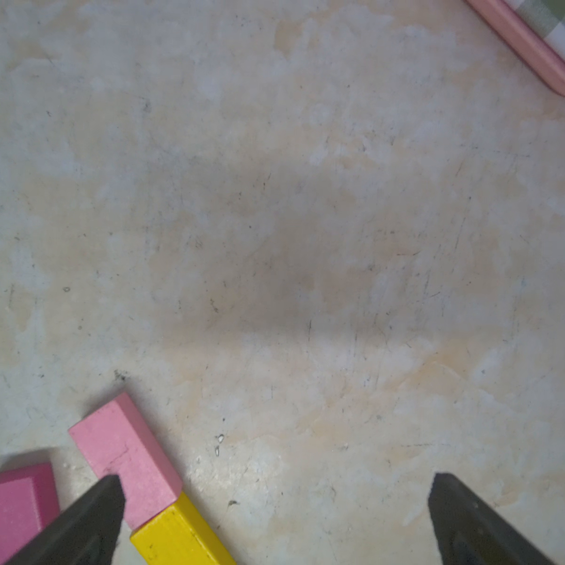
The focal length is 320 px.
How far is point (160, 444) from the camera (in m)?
0.176
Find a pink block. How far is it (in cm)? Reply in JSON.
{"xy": [117, 444], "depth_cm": 16.0}
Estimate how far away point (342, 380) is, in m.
0.186
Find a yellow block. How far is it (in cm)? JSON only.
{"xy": [177, 540], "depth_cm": 16.4}
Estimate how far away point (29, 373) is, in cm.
16.8
